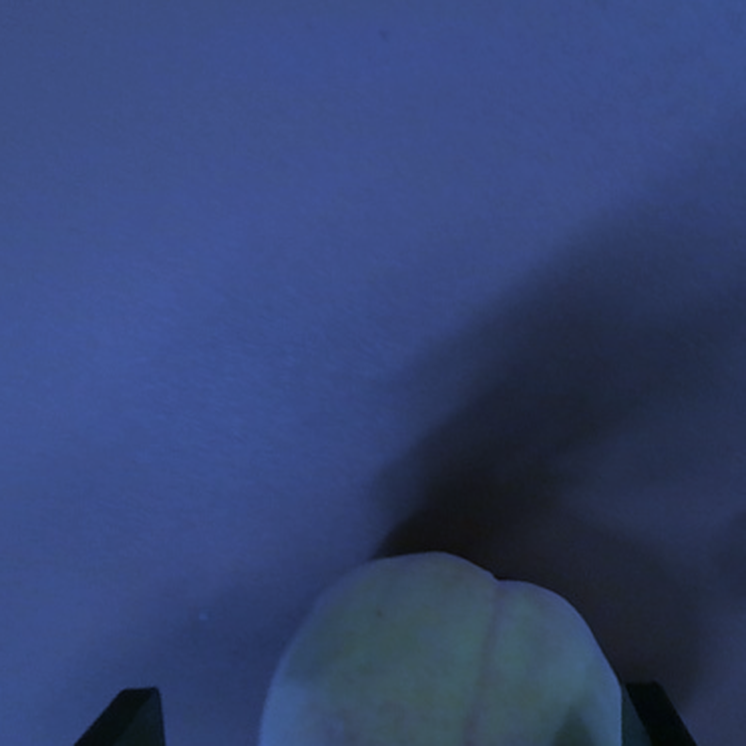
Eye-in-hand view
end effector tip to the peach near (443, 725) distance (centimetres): 2.7
